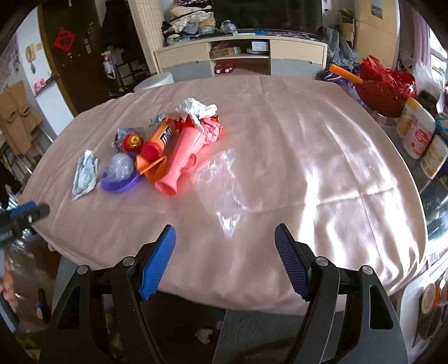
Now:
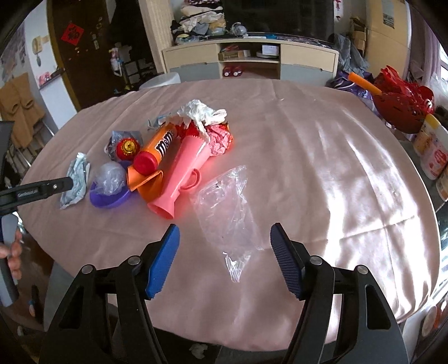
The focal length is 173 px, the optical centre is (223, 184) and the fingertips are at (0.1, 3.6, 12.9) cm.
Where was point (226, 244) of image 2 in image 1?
[219, 208]
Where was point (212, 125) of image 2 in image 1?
[205, 118]
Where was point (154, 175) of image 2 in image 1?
[159, 160]
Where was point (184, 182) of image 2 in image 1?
[184, 164]
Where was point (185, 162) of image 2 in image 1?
[184, 149]
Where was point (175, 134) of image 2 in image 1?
[174, 128]
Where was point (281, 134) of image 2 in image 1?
[265, 123]
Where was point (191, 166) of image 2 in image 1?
[189, 152]
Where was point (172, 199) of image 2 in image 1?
[174, 178]
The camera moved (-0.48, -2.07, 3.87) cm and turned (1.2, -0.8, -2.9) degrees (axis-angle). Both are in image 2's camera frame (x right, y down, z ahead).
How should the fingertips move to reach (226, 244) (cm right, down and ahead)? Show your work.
Match in image 1: (219, 208)
Lens distortion: too large to triangulate
Depth by eye ≈ 14.1 cm
Right of the camera ≈ 0.2 cm
Down from the camera ≈ 5.1 cm
From the fingertips = (right, down, depth) − fingertips = (0.2, 5.1, 14.1) − (0.1, 3.6, 12.9) = (0.1, 1.5, 1.2) cm
Is that point where the fingertips would close? maybe
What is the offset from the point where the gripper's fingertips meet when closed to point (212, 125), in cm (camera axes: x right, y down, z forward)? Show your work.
Match in image 1: (205, 118)
Lens distortion: small
Corrected for the turn = (205, 118) rotated by (-1.2, 0.8, 2.9) degrees = (211, 121)
Shift in y = 121 − 125 = -4 px, too small to triangulate
Depth by eye ≈ 20.4 cm
Right of the camera ≈ -1.3 cm
Down from the camera ≈ -7.2 cm
From the fingertips = (right, down, depth) − fingertips = (-1.3, -7.2, 20.4) − (0.1, 3.6, 12.9) = (-1.4, -10.8, 7.5) cm
Is that point where the fingertips would close? no
